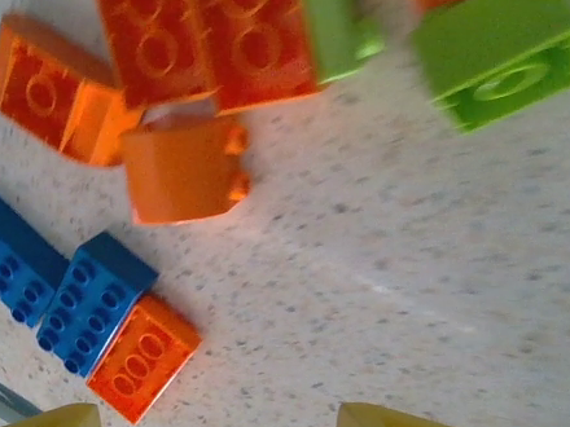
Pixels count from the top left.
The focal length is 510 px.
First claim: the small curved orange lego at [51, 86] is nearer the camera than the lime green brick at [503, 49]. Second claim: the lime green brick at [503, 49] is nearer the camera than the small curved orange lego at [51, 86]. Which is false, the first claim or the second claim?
the first claim
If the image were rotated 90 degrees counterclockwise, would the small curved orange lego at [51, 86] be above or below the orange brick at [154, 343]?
below
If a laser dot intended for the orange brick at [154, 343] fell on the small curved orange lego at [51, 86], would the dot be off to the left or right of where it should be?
left
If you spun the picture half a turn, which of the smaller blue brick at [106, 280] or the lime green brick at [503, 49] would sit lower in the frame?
the lime green brick
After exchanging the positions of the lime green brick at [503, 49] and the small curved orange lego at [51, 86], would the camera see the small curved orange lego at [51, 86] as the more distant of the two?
no
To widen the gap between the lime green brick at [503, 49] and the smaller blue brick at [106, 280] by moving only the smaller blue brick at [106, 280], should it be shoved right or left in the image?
left
